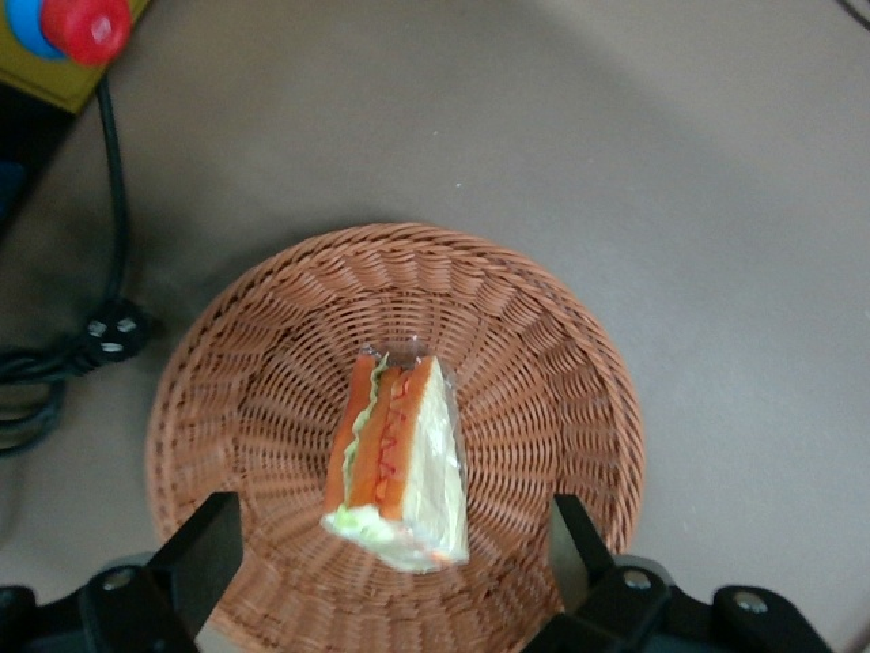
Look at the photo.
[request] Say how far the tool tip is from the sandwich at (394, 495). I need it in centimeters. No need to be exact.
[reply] 7
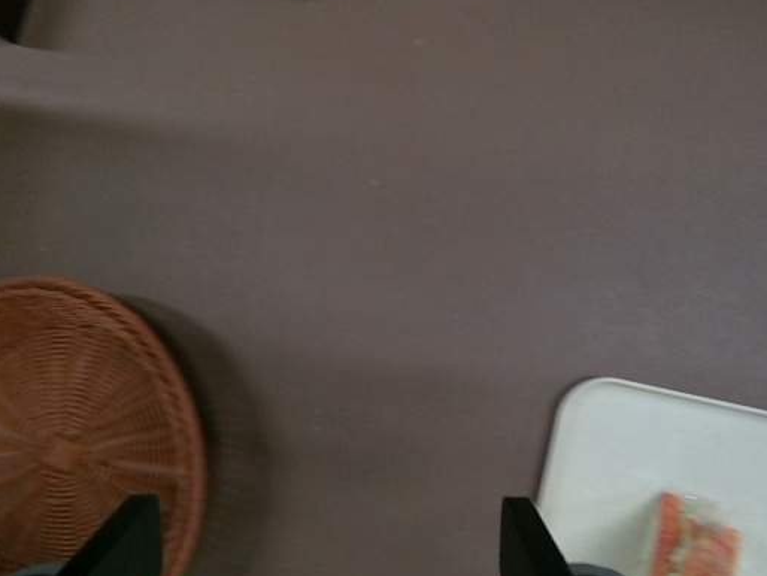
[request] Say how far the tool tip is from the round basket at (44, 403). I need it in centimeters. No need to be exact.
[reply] 42
